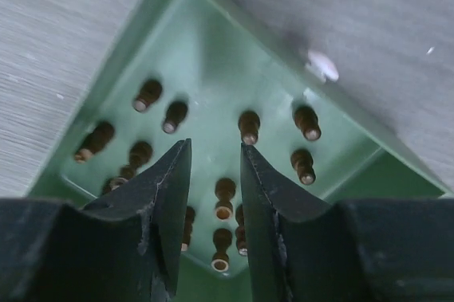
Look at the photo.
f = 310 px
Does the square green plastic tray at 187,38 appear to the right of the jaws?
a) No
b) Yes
a
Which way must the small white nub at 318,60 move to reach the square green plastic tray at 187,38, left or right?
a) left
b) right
a
